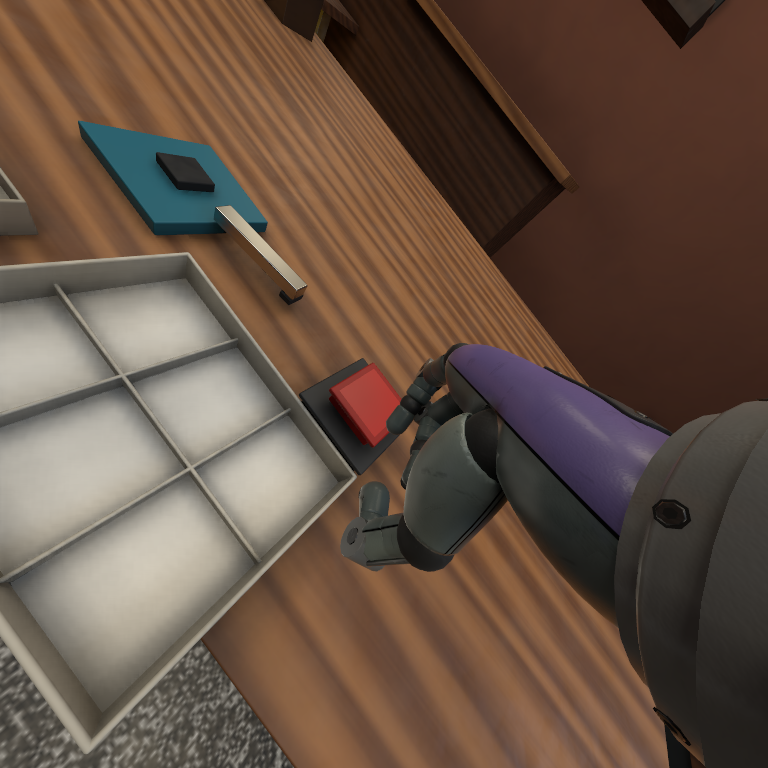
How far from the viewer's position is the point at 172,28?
0.499 meters

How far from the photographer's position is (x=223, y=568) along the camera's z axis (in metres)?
0.210

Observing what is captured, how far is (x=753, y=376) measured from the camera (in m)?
2.285

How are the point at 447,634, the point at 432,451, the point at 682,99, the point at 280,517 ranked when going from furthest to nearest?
the point at 682,99 > the point at 447,634 > the point at 280,517 > the point at 432,451

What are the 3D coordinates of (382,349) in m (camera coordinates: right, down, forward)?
(-0.002, -0.054, 0.434)

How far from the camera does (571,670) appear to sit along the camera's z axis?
364mm

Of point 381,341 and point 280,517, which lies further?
point 381,341

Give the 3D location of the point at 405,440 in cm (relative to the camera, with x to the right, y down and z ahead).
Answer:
(2.9, 7.7, 37.8)

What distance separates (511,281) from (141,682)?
11.424 feet

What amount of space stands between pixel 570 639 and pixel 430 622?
26.0cm

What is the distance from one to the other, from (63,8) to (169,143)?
0.262 m

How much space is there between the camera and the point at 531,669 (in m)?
0.330

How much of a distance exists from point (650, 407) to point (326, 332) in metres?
3.660

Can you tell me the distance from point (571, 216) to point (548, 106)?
887 mm

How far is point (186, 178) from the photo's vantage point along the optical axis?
0.326 meters

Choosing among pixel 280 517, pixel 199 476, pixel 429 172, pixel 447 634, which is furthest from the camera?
pixel 429 172

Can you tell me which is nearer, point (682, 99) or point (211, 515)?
point (211, 515)

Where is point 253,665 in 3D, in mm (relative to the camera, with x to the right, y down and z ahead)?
(-95, 205, 201)

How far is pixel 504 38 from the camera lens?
229.0 centimetres

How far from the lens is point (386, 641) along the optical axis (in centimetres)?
25.6

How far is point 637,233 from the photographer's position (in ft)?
7.618

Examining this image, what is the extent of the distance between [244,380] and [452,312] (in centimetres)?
48.2
